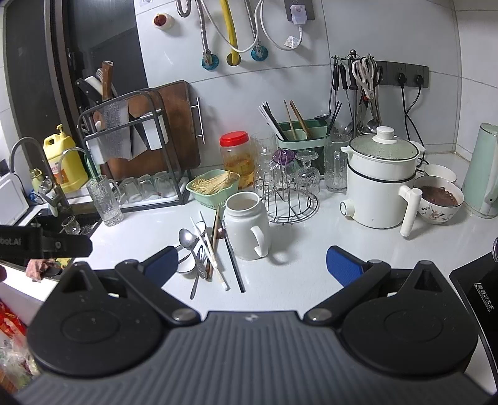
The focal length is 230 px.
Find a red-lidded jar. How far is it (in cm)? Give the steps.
Position in the image: (236, 148)
Edges: (223, 163), (252, 156)
Apparent size = √((252 - 223)² + (163 - 156)²) = 30 px
Actual size ≈ 9.2 cm
Distance from the camera = focal length · actual size / apparent size = 230 · 9.2 / 30 = 70.5 cm
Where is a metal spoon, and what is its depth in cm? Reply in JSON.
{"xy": [187, 239], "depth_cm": 53.4}
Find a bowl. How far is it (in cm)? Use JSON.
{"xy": [436, 214], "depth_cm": 40.1}
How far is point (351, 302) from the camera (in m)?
0.061
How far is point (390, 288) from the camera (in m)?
0.079
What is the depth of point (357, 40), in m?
0.574
